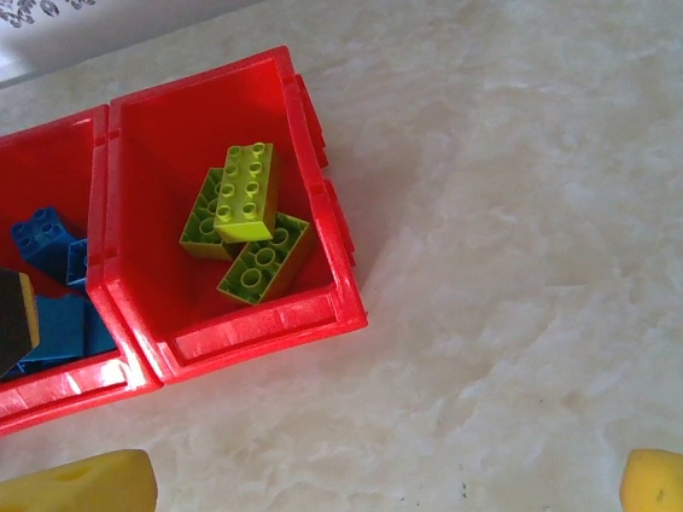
(1) If the picture were rotated 90 degrees to the left, would the green lego seen at [247, 198] sit below or above the blue lego seen at [41, 238]?
Solution: Above
(2) To push the long lime-green studded brick seen at [202, 242] toward the blue brick seen at [63, 314], which side of the long lime-green studded brick seen at [202, 242] does my hand go on, right or left, from the camera's view?
Solution: Right
(3) Should a person facing the camera turn right to look at the long lime-green studded brick seen at [202, 242]?
Solution: Yes
(4) With the camera looking straight north, which compass direction, east or west, leads from the blue brick seen at [63, 314] toward the green lego seen at [247, 198]?
Solution: East
(5) Would shifting the gripper to the right, as the camera sees it, shrink its sideways misalignment with the blue lego seen at [41, 238]?
Solution: No
